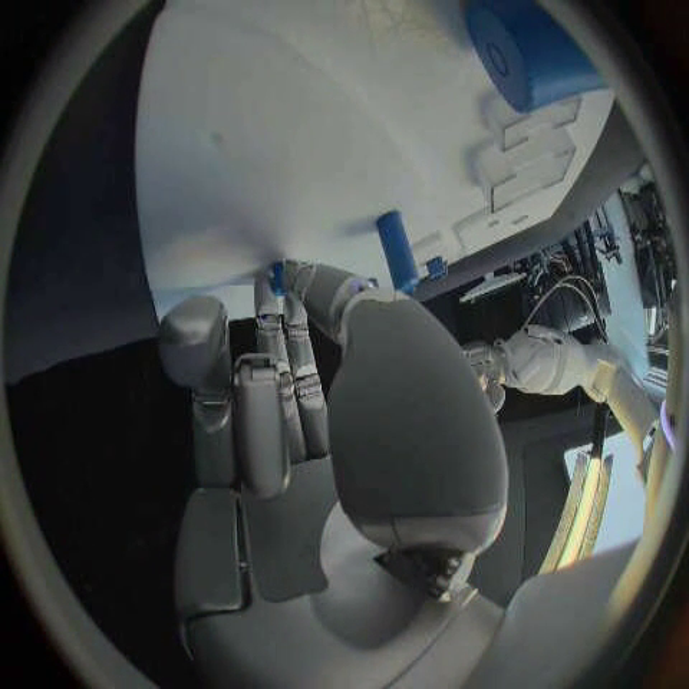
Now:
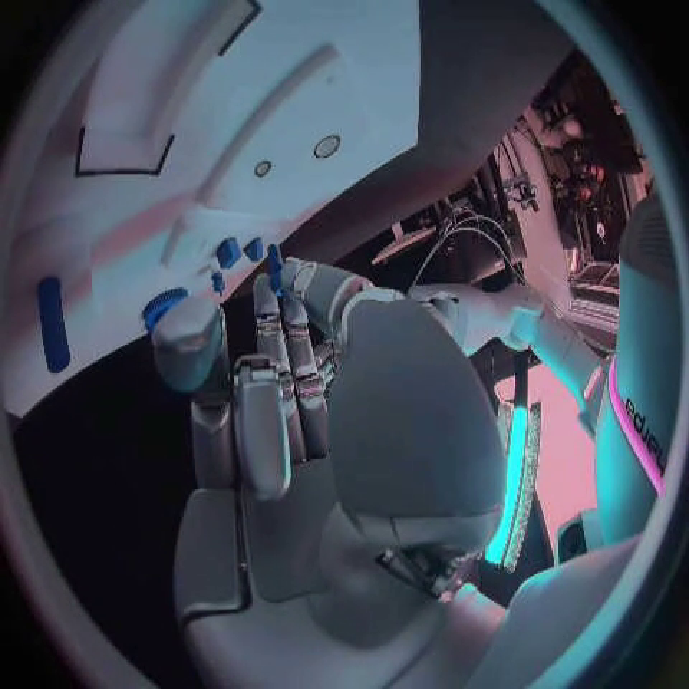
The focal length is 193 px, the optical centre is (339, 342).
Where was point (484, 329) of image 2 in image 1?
[574, 375]
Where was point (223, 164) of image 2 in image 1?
[482, 213]
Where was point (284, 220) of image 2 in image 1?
[462, 253]
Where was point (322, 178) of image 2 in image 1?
[499, 233]
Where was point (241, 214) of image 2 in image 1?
[457, 243]
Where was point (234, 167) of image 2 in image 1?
[486, 217]
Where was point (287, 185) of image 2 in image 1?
[487, 234]
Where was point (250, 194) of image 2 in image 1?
[473, 233]
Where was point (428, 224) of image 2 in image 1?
[518, 269]
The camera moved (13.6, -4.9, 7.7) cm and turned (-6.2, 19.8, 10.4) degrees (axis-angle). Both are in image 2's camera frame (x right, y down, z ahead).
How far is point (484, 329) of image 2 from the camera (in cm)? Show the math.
In image 1: (574, 375)
Lens distortion: too large to triangulate
Estimated depth ≈ 32.2 cm
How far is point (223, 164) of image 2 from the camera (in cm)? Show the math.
In image 1: (482, 213)
Lens distortion: too large to triangulate
Estimated depth ≈ 8.6 cm
